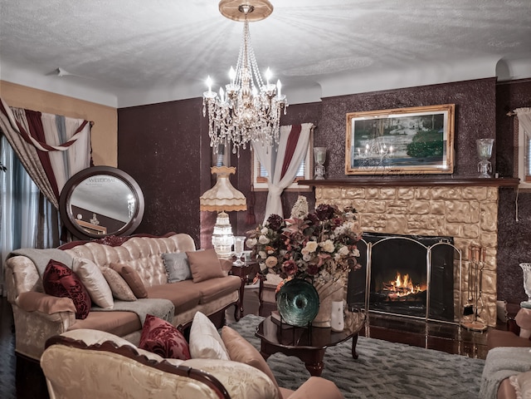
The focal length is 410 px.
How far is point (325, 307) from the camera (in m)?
2.959
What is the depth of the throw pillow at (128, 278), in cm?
359.8
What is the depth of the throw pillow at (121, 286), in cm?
347.7
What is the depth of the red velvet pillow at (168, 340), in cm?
151.7
